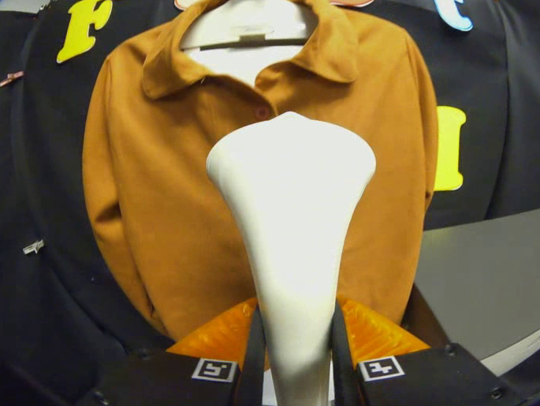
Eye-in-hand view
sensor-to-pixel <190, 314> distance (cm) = 30.0
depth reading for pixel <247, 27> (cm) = 21.4
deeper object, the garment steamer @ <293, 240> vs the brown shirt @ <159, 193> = brown shirt
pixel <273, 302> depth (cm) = 11.4
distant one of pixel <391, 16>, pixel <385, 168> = pixel <391, 16>
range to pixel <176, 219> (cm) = 26.8
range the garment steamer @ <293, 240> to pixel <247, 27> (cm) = 25.5
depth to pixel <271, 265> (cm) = 11.4
